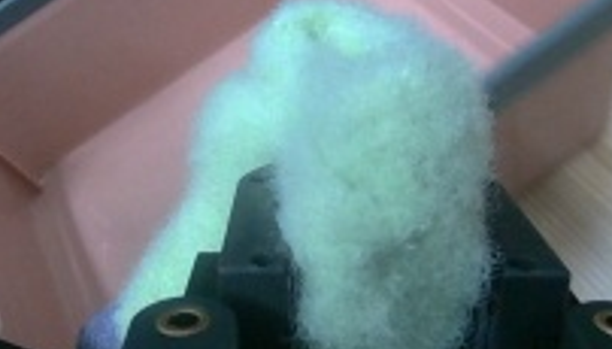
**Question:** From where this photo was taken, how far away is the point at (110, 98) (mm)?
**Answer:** 349 mm

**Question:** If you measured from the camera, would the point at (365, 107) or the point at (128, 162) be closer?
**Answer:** the point at (365, 107)

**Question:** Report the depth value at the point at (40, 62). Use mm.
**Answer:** 318 mm

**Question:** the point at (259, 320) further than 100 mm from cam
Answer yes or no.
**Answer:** no

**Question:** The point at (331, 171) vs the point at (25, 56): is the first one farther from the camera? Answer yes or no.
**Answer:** no

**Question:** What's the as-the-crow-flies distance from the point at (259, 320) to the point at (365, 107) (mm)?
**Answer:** 27 mm

